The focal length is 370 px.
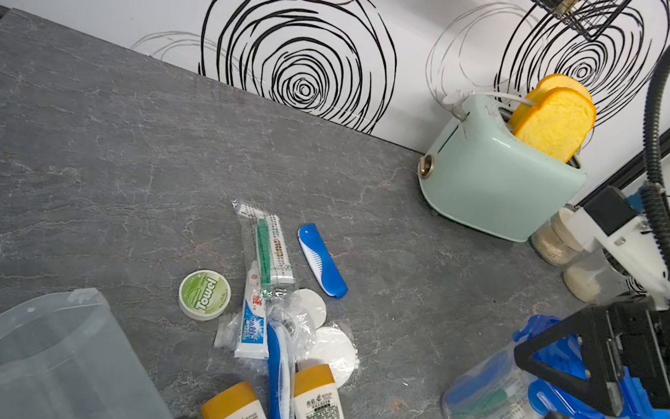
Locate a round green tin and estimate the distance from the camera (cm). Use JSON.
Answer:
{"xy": [205, 295], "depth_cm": 35.9}

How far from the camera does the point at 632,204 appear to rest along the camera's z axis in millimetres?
267

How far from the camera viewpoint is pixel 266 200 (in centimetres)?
47.3

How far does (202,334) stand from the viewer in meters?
0.345

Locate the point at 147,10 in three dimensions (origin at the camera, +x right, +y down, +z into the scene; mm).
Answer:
(-255, -256, 540)

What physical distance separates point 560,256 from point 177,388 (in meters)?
0.639

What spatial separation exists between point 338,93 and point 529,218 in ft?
1.247

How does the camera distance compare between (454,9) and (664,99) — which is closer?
(454,9)

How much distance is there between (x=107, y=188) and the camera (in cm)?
39.7

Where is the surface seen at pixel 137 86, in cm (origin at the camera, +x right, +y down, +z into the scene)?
(-25.1, -14.7, 50.1)

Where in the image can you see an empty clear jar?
(58, 400)

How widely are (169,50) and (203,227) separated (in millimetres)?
305

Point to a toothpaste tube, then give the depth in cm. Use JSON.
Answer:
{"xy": [251, 327], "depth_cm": 34.2}

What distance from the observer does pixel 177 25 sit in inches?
21.84

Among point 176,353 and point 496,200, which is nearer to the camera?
point 176,353

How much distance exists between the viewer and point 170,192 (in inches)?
16.70

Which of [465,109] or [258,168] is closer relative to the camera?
[258,168]

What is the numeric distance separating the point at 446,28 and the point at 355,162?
0.248m

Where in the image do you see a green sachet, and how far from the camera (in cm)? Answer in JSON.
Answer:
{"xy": [270, 243], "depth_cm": 40.3}

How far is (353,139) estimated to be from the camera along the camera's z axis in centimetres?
63.4

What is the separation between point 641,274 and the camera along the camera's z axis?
260 mm
